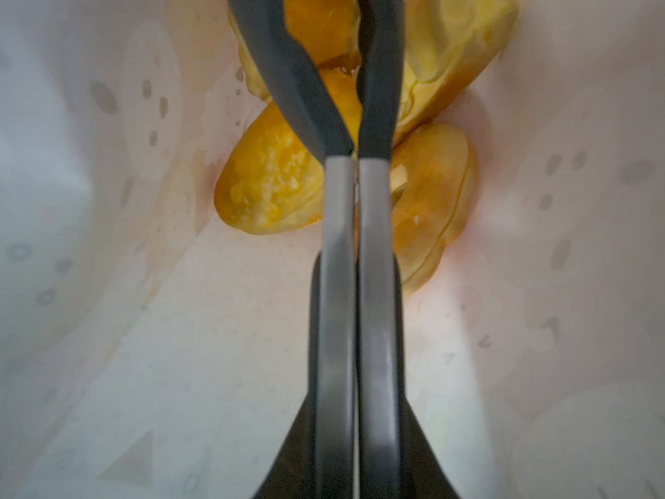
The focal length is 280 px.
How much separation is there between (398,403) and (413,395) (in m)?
0.199

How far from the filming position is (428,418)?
8.84 inches

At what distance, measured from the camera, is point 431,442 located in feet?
0.729

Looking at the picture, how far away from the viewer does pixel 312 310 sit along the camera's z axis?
0.067 meters

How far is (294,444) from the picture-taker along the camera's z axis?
0.071m

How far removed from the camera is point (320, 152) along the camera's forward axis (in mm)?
72

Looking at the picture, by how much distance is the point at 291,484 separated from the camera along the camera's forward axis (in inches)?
2.41

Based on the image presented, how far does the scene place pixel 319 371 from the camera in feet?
0.209

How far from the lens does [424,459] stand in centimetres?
6.4

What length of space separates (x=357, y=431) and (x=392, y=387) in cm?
1.3

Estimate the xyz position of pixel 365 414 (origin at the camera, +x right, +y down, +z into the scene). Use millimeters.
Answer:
(8, 35, 64)

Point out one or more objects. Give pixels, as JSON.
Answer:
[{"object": "ring doughnut", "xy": [433, 194]}]

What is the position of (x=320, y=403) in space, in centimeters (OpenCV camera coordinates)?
(-0.2, 3.2, 6.3)
